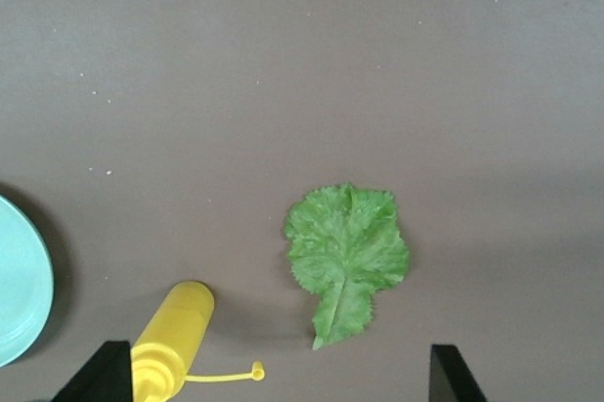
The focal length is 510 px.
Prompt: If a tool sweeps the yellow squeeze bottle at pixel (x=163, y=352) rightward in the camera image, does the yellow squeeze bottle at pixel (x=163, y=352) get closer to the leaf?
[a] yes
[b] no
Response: [a] yes

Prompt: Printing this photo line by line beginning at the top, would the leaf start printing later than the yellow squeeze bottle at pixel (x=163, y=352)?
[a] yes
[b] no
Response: [b] no

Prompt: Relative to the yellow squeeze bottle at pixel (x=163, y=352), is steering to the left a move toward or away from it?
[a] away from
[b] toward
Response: [b] toward

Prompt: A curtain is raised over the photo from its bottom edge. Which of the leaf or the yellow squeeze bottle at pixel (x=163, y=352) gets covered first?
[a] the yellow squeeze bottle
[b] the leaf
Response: [a] the yellow squeeze bottle

